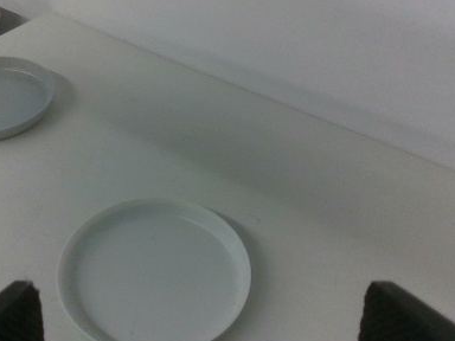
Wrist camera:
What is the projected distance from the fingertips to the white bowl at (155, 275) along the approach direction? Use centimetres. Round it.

36

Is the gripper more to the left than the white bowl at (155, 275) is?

no

